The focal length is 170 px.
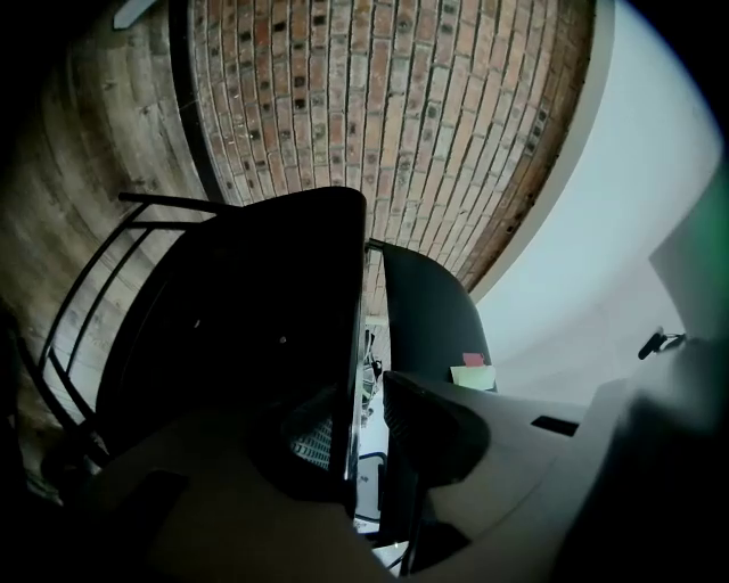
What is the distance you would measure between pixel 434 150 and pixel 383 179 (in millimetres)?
201

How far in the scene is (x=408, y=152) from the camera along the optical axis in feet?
1.527

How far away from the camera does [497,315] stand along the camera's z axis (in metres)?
1.020

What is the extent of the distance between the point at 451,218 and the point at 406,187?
0.244m

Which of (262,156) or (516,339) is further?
(516,339)

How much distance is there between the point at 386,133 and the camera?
42.4 centimetres

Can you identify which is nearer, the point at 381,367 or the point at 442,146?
the point at 442,146

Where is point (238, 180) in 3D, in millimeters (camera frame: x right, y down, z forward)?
(-498, -439, 526)

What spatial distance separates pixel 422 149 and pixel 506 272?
2.183ft

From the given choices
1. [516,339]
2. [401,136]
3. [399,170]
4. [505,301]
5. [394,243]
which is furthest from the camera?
[516,339]

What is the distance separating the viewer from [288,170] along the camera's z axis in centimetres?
51.7

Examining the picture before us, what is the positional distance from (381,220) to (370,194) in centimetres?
12.2

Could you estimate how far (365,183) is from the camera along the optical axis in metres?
0.563

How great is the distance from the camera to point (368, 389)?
1290 mm

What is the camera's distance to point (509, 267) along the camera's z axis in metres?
0.660

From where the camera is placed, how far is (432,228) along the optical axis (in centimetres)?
69.9

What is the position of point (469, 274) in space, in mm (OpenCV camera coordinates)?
(625, -91, 916)

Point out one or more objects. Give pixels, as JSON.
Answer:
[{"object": "backrest", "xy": [426, 308]}]
